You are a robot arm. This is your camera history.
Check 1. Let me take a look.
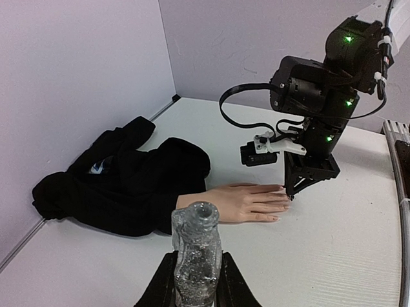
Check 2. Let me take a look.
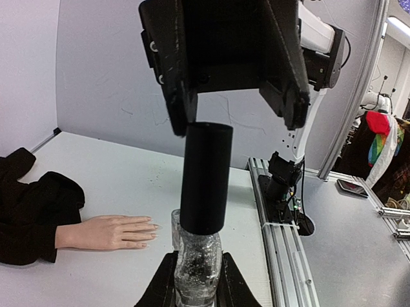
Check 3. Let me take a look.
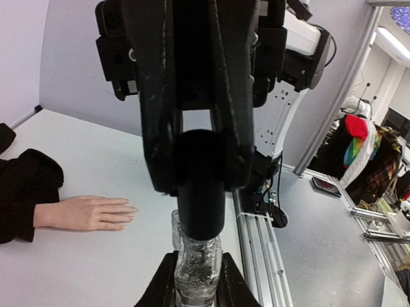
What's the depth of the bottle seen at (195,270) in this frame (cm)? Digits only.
7.0
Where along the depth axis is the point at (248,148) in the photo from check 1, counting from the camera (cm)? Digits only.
31.7
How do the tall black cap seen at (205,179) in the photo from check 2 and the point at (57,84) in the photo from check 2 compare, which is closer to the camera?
tall black cap seen at (205,179) in the photo from check 2
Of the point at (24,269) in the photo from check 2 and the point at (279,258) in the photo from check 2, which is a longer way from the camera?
point at (279,258) in the photo from check 2
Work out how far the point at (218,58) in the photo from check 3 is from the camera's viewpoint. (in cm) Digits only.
5.4
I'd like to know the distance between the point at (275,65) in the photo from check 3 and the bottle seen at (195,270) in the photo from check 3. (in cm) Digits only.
11.7
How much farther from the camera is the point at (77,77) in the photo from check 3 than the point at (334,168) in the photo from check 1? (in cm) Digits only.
34.6
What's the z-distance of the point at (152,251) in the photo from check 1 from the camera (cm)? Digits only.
34.7
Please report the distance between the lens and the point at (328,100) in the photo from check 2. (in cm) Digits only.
64.8
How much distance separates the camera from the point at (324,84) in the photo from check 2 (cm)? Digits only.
38.3
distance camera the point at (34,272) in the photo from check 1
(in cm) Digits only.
30.6
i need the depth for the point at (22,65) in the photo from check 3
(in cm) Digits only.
49.1
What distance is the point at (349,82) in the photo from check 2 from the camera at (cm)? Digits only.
61.1
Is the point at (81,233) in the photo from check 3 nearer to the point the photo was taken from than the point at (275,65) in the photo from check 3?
No.
